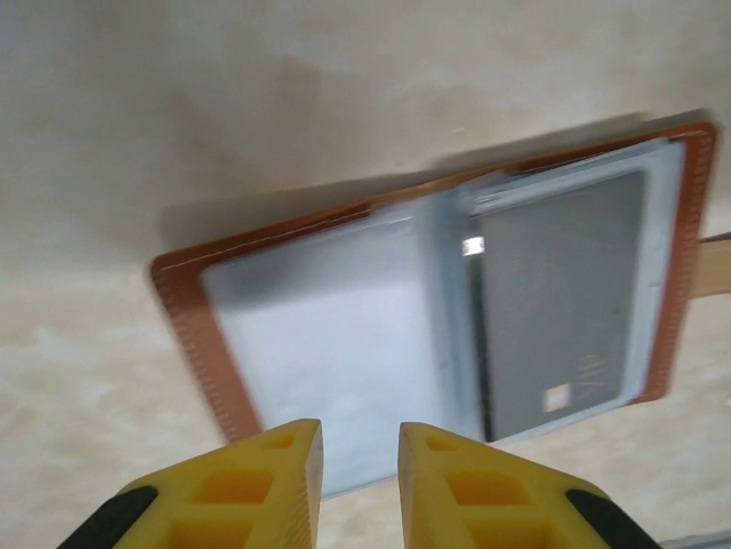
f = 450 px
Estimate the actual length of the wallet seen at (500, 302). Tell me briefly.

Looks like 16.0 centimeters.

